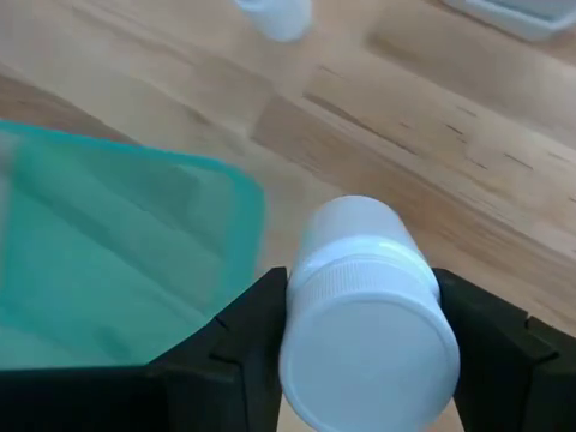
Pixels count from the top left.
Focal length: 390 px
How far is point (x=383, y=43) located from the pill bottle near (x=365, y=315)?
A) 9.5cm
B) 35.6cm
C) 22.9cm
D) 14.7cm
C)
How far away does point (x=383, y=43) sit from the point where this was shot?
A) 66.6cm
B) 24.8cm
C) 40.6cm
B)
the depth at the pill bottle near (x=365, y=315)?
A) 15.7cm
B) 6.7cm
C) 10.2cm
B)
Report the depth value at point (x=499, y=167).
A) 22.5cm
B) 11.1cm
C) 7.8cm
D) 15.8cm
A)
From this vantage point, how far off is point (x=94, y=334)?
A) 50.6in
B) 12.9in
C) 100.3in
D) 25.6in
B)
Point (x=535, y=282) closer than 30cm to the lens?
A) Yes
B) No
A)
